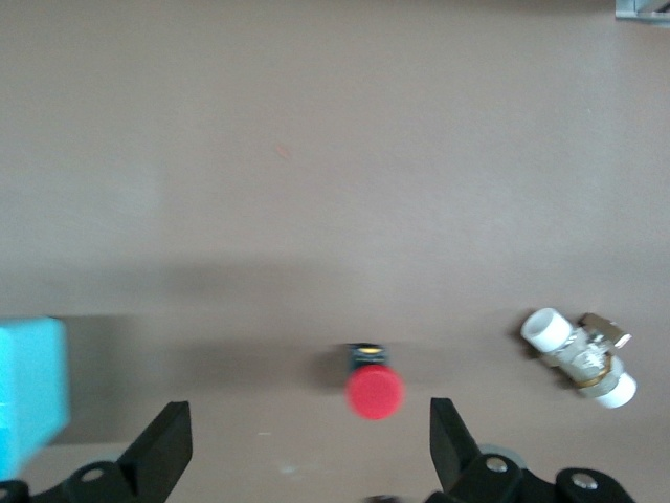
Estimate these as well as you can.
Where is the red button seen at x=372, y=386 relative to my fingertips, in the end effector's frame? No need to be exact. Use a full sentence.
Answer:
You'd move 3 centimetres to the right, 4 centimetres down and 13 centimetres forward.
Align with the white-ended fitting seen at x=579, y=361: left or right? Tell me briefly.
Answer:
The white-ended fitting seen at x=579, y=361? right.
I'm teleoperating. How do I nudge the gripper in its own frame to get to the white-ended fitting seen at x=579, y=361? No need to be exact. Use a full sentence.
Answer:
It's 22 centimetres to the right, 4 centimetres down and 18 centimetres forward in the gripper's frame.
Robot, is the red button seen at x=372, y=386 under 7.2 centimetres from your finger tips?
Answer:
No
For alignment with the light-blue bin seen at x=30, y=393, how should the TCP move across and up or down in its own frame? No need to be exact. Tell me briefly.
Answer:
Shift 22 centimetres to the left and 5 centimetres down.
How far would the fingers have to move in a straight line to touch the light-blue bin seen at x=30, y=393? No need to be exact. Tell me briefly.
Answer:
27 centimetres, roughly.
